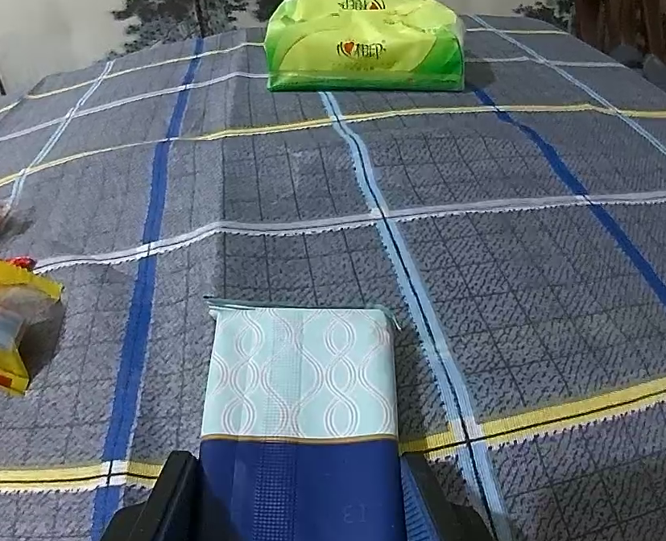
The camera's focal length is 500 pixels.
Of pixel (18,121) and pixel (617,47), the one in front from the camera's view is pixel (18,121).
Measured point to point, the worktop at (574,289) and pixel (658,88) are 13.0 in apart.
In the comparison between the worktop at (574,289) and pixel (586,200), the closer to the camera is the worktop at (574,289).
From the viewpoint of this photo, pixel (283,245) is 7.9 in away.
